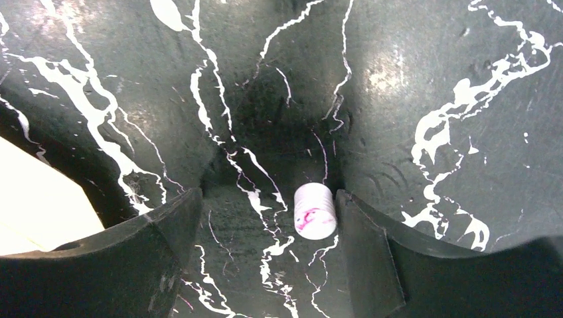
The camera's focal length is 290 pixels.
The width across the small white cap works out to 2.0cm.
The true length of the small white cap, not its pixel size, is 2.8cm.
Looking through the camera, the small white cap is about 13.4cm away.
